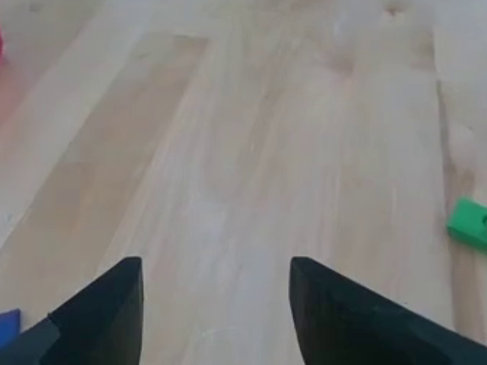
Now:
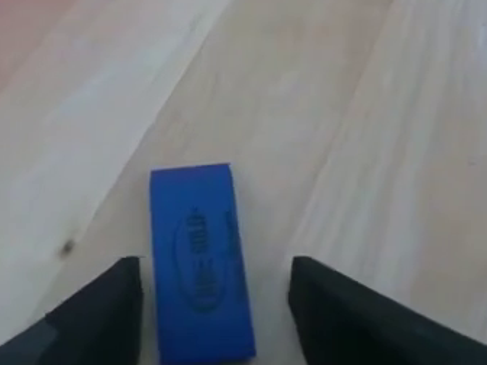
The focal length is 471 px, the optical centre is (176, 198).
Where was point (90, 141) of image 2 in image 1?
out of view
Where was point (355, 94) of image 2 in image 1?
[101, 255]
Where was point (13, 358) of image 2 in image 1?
on the gripper
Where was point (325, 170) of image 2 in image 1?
hidden
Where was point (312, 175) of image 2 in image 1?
hidden
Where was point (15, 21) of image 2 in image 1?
out of view
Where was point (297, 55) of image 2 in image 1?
[67, 235]
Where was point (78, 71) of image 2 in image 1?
out of view
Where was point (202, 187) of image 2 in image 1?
out of view
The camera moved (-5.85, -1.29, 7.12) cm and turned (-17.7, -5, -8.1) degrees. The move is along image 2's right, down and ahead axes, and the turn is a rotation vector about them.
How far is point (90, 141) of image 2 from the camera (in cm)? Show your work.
Match in image 1: out of view, so can't triangulate
Depth by eye ≈ 11.9 cm
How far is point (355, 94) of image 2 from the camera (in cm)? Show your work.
Match in image 1: (101, 255)
Lens distortion: small
Corrected for the turn = (101, 255) rotated by (17.7, 5, 8.1) degrees = (145, 100)
Parallax in x = 145 - 355 = -210 px
Pixels from centre = 145 - 176 = -31 px
Depth = (focal length * move right - pixels from centre * move ahead) / parallax = (471 * (-5.85) - (-31) * 7.12) / (-210) = (-2755.35 - (-220.72)) / (-210) = -2534.63 / (-210) = 12.1 cm
